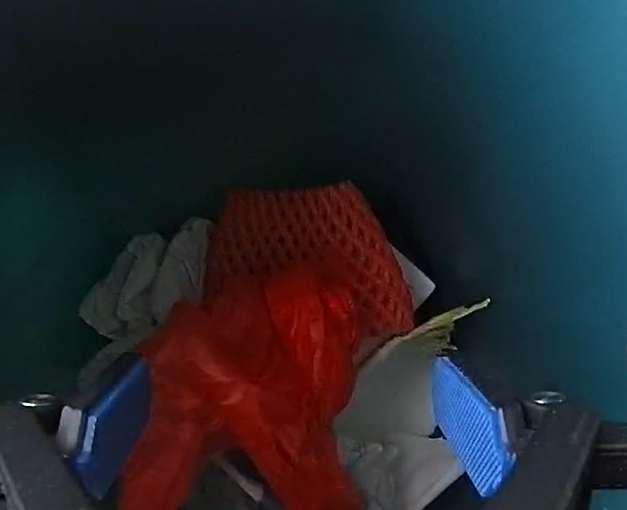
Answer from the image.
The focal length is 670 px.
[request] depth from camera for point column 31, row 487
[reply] roughly 7.4 cm
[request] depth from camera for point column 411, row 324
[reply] roughly 33.0 cm
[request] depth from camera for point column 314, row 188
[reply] roughly 32.5 cm
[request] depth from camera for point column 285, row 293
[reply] roughly 29.2 cm
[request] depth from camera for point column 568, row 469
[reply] roughly 8.0 cm
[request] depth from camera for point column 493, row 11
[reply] roughly 21.3 cm
